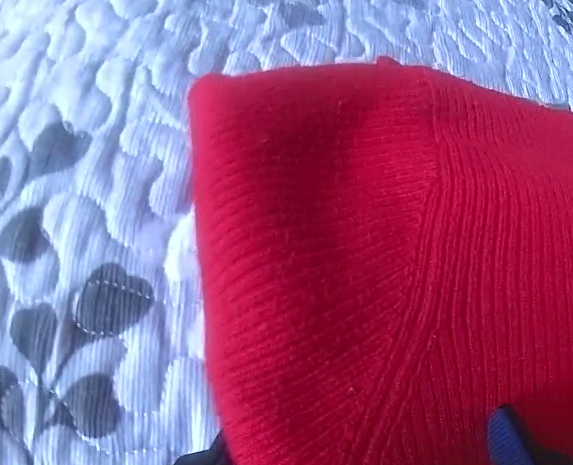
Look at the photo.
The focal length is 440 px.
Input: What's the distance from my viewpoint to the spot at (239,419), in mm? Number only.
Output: 104
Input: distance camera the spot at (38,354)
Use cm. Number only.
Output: 12.7
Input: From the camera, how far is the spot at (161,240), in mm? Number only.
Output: 155
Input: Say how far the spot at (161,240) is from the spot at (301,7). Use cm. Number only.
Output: 15.4
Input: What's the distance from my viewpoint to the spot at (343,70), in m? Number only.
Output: 0.169
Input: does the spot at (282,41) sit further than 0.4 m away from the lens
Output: no
